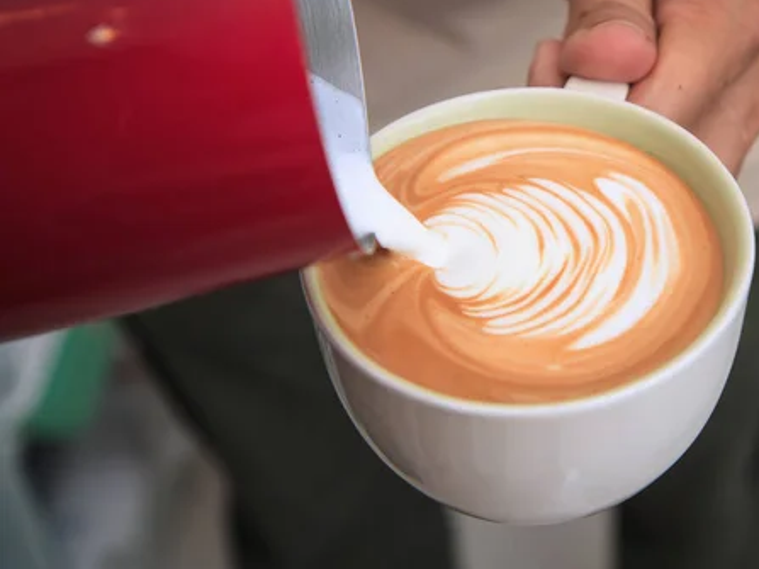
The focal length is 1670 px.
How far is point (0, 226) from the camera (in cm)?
31.9
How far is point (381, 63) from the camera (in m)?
0.546
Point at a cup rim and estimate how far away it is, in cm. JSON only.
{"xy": [576, 403], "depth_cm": 35.4}
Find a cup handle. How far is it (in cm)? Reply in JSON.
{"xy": [598, 89], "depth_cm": 43.0}
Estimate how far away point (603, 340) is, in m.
0.384
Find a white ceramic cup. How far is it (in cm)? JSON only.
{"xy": [573, 430], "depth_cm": 35.7}
